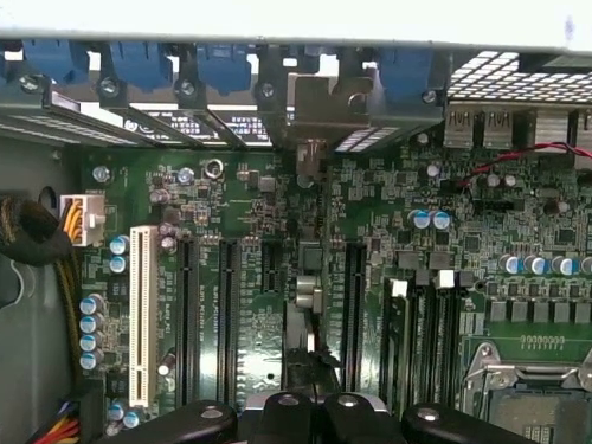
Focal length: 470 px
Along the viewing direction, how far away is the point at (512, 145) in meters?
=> 0.213
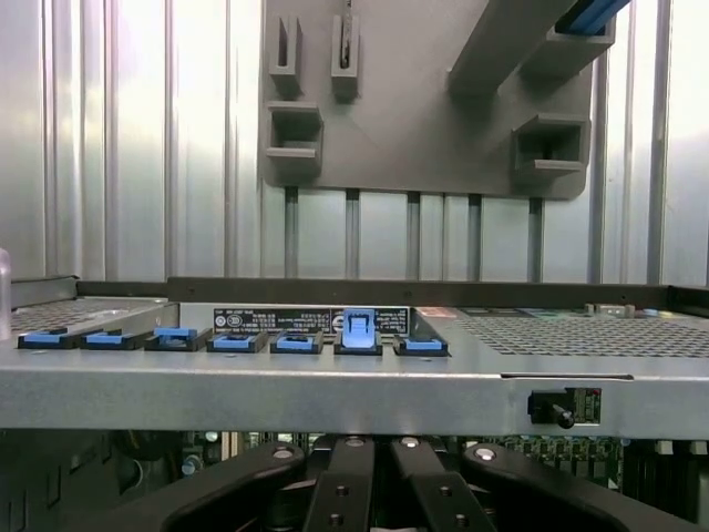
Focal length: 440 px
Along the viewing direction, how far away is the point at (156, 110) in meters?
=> 0.279
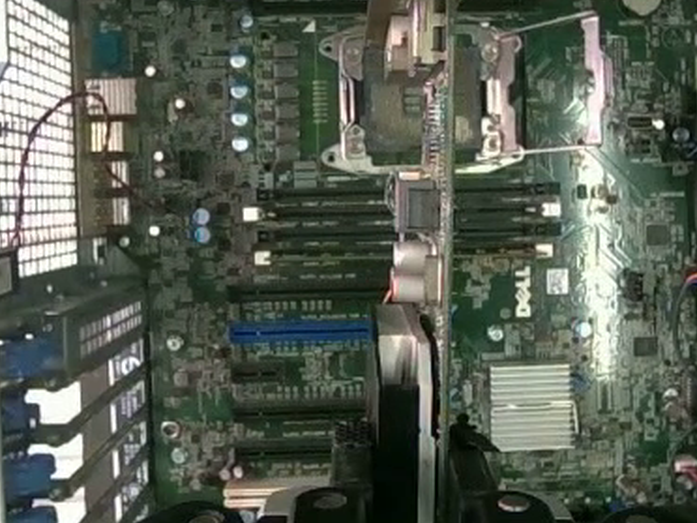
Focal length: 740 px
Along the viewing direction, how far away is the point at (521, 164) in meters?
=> 0.373
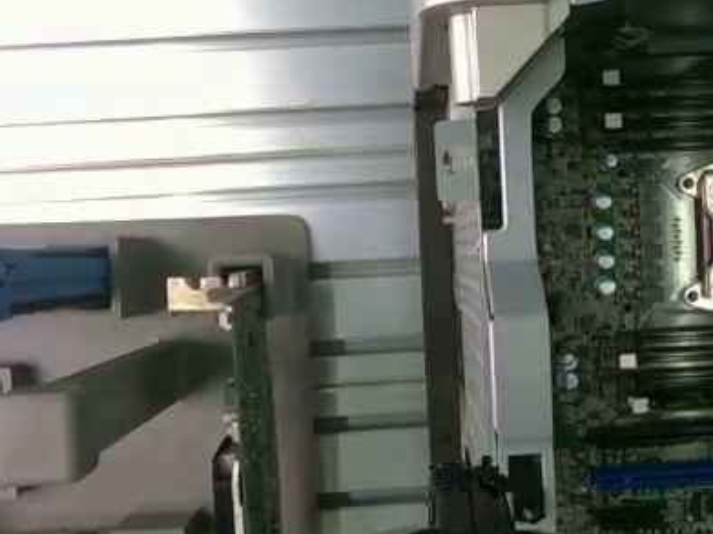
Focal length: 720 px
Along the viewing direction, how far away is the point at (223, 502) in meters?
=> 0.297
